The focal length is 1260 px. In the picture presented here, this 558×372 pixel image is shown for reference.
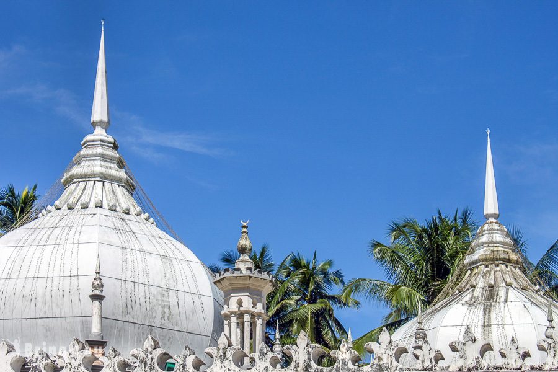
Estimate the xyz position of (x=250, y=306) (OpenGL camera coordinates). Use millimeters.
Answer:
(-594, -2486, -26016)

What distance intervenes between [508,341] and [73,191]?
1279cm

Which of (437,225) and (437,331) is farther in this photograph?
(437,225)

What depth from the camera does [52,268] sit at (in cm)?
3123

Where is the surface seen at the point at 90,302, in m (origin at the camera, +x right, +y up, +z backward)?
(-4.53, -2.80, -30.36)

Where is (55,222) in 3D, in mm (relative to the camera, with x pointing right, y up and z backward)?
(-5934, -963, -33500)

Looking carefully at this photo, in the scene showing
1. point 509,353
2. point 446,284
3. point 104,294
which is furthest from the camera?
point 446,284

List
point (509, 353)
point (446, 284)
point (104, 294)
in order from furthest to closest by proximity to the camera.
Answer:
1. point (446, 284)
2. point (104, 294)
3. point (509, 353)

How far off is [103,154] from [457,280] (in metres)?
10.6

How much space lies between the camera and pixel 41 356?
20.9 metres

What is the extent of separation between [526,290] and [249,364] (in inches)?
497

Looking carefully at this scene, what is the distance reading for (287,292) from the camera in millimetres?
42344

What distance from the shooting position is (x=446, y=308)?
31.9 m

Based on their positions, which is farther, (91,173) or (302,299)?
(302,299)

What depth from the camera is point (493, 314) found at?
3100 cm

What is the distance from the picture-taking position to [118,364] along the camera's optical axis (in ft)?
67.9

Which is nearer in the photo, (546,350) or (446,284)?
(546,350)

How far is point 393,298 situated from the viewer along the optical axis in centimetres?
3894

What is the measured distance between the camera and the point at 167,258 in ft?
107

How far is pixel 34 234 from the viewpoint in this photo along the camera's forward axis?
108ft

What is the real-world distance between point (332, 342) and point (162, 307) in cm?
1079

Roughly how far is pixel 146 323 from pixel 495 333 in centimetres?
845

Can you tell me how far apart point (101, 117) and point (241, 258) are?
12.5 meters
